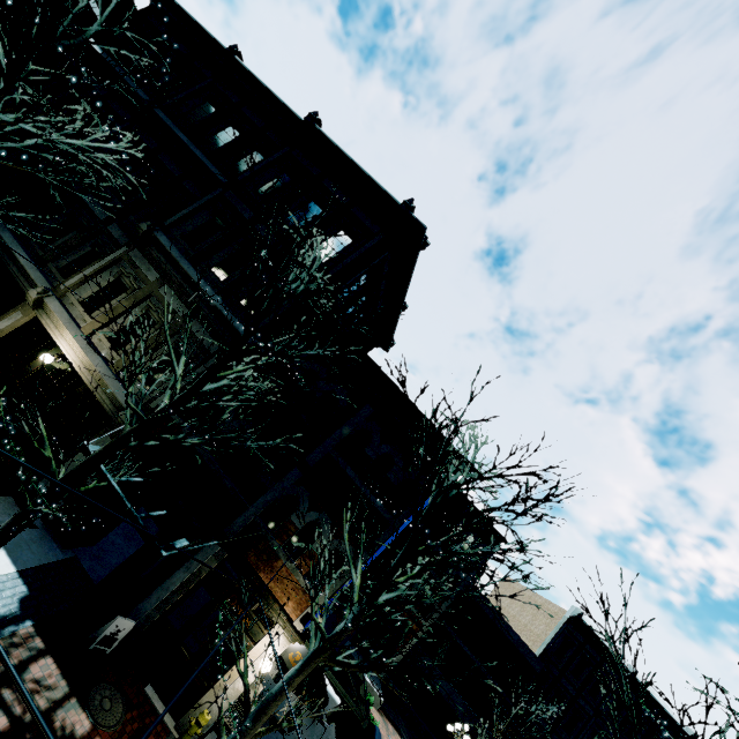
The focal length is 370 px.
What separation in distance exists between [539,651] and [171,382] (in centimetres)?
3275

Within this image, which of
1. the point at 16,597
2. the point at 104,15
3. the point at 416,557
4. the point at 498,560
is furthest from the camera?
the point at 104,15

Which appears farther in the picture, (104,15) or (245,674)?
(104,15)

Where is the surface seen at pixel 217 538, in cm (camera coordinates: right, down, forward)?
(-409, 456, 995)

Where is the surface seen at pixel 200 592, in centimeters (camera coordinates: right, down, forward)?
(-646, 853, 1410)

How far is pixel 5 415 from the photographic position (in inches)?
416

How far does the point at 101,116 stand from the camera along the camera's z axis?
1423 centimetres

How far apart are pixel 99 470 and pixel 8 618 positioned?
337cm

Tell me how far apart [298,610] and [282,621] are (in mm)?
465

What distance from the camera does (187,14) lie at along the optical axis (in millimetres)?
15117

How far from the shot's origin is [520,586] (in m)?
37.7

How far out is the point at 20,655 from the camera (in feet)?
23.6

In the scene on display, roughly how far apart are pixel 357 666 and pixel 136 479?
628cm

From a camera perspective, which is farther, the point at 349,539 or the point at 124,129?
the point at 124,129

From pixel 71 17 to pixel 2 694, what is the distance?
587 inches

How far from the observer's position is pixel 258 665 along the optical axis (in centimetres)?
921

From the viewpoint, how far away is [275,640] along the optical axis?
31.1 ft

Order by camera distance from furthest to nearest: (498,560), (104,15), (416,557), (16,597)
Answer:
(104,15)
(16,597)
(416,557)
(498,560)

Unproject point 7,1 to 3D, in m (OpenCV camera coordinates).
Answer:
(-7.72, -7.84, 7.88)

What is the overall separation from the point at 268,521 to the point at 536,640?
30790 mm

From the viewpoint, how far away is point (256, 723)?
6520 millimetres

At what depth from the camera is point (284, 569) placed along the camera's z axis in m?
10.0

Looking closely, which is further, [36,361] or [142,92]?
[142,92]
